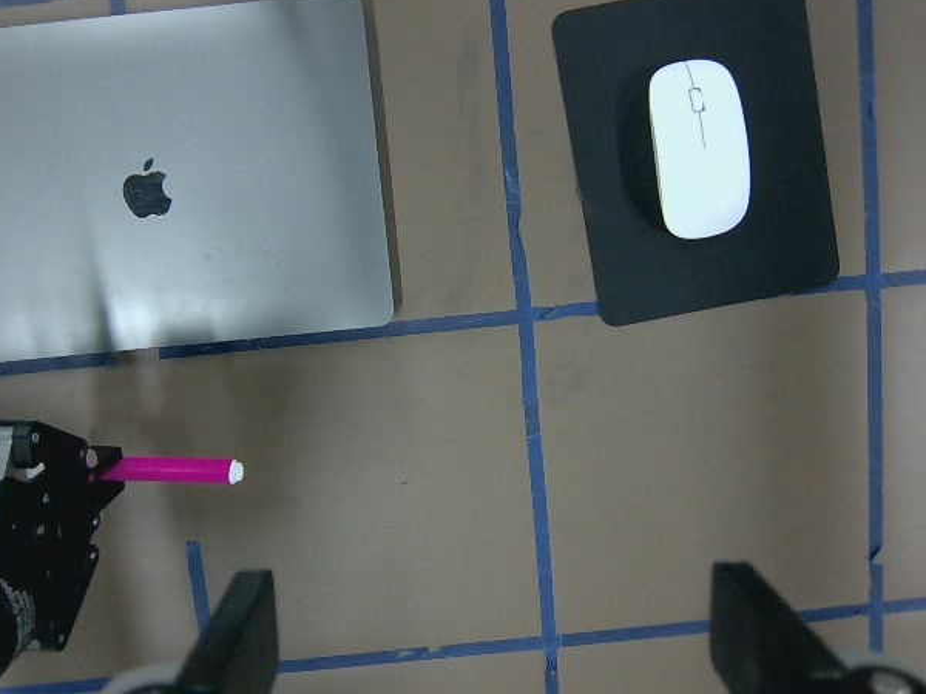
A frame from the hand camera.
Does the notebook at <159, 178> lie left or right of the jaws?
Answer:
Hmm, left.
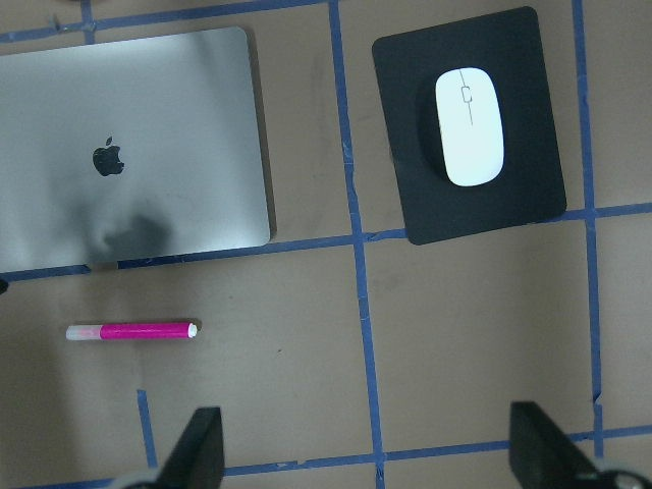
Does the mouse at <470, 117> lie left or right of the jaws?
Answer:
Hmm, right.
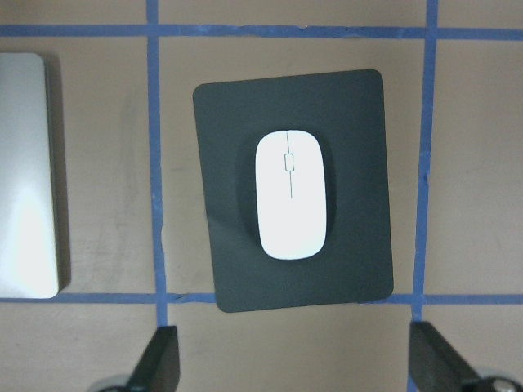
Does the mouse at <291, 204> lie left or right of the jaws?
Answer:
Hmm, right.
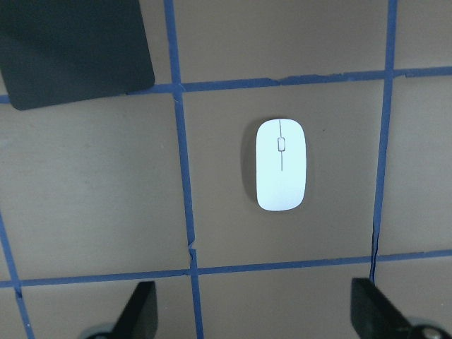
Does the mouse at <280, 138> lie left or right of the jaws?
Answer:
Hmm, right.
